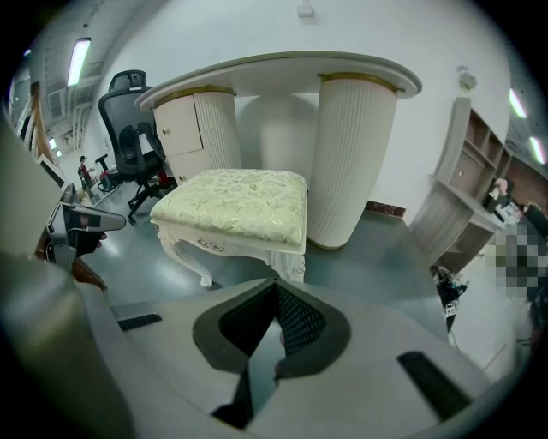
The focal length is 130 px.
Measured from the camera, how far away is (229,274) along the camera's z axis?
535 mm

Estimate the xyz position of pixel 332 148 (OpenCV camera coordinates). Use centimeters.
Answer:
(19.7, -23.2, 39.1)

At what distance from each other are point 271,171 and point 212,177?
0.518 ft

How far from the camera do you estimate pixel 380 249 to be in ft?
2.112

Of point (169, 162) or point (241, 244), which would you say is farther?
point (169, 162)

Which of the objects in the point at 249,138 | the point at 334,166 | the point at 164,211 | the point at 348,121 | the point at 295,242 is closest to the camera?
the point at 295,242

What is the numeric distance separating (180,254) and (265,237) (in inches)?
12.09

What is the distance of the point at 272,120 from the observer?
0.710 m

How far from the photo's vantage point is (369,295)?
0.463 meters

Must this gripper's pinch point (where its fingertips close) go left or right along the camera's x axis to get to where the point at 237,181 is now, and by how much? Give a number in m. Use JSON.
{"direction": "left", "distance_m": 0.081}

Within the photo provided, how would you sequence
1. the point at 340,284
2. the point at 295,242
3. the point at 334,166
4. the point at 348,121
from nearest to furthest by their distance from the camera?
the point at 295,242 < the point at 348,121 < the point at 334,166 < the point at 340,284

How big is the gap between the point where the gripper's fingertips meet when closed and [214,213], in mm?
148

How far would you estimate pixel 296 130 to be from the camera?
2.355ft

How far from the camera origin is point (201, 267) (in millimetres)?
416

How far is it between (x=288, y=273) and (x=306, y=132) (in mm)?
813

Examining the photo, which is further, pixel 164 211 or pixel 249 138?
pixel 249 138

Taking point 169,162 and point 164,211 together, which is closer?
point 164,211

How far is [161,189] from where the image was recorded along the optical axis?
3.494ft

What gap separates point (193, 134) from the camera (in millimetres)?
405

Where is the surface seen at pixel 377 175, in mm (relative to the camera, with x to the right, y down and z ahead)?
(386, -156, 402)

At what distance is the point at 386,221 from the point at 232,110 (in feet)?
4.079

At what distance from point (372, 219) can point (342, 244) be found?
448 mm

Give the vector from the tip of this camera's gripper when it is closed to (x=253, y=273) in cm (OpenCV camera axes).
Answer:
(-9.2, 20.2, 43.6)

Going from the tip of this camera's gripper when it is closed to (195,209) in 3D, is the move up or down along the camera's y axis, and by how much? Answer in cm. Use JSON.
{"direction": "up", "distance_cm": 6.6}

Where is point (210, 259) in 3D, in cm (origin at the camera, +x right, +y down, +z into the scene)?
(-32.7, 21.5, 59.1)

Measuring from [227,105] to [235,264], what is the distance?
0.722m

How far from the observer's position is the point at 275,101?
2.062ft
